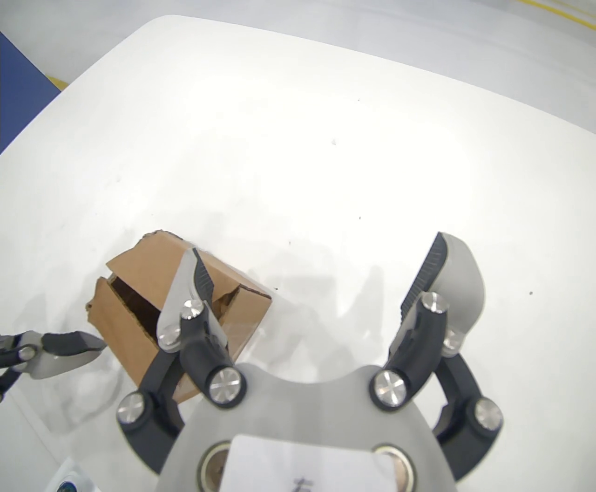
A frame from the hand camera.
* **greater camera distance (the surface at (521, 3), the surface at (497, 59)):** surface at (521, 3)
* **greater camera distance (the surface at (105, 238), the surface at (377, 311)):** surface at (105, 238)
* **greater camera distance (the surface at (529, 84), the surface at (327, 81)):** surface at (529, 84)
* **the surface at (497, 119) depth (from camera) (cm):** 27.3
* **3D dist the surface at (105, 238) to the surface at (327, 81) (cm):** 35.4
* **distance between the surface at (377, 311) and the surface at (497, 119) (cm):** 28.4
